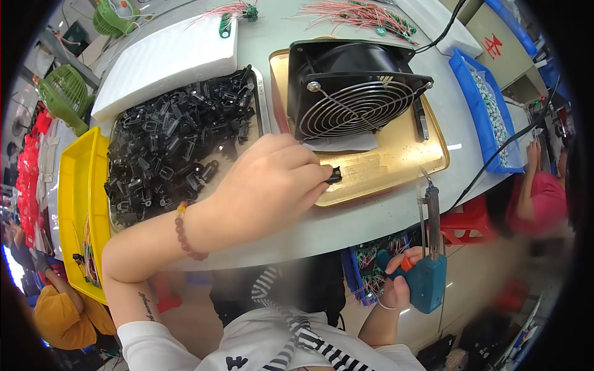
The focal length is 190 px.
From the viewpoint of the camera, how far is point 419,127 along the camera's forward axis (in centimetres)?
22.9

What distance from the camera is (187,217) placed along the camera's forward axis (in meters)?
0.156

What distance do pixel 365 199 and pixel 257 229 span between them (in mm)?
190

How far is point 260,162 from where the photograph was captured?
0.136 metres

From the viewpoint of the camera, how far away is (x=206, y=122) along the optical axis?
258 millimetres

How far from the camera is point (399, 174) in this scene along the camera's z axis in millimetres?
218

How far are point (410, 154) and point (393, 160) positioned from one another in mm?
31

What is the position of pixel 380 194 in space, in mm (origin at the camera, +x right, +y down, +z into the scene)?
(143, 19, 279)

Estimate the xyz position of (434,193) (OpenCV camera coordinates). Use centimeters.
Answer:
(14.1, 1.0, 14.7)

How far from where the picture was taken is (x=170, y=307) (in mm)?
848

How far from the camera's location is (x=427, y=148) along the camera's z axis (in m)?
0.225

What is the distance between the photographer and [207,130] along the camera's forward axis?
0.830 feet

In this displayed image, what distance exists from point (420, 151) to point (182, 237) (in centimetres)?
30.9

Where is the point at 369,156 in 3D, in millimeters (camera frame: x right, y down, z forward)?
(98, -33, 222)

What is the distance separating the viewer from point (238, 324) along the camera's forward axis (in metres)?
0.318

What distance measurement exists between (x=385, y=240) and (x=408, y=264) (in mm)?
494

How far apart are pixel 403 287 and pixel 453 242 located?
128.8 centimetres
